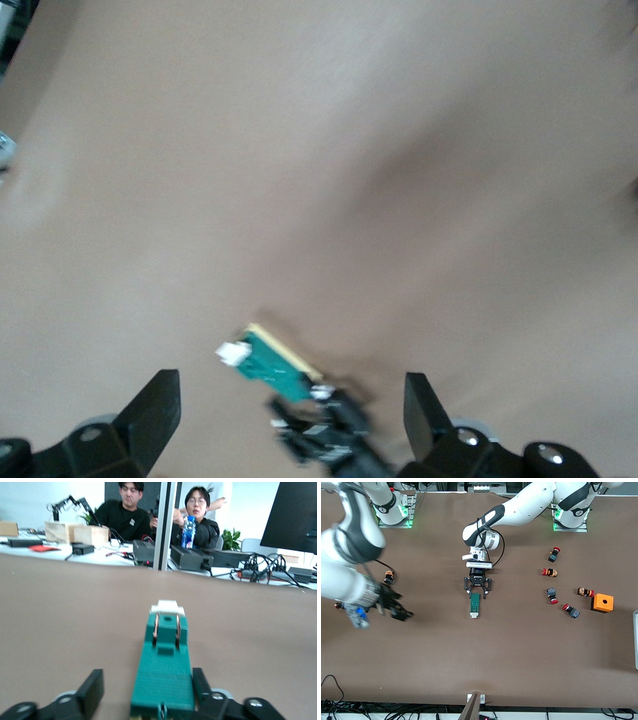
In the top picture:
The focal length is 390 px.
The straight-line distance between the gripper tips and the load switch near 266,360 is 335 mm.
